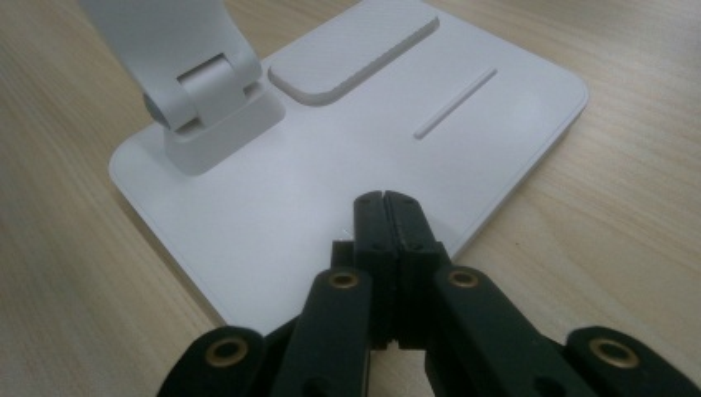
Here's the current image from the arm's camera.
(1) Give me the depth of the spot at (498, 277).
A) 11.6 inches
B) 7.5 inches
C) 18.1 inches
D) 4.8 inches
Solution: D
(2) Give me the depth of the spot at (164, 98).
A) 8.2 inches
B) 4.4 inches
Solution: B
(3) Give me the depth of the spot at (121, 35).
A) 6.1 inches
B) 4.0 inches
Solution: B
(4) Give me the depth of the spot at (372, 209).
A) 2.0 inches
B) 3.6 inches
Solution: B
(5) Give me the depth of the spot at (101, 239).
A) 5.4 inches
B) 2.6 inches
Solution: A
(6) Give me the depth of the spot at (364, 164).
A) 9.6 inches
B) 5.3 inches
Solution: B
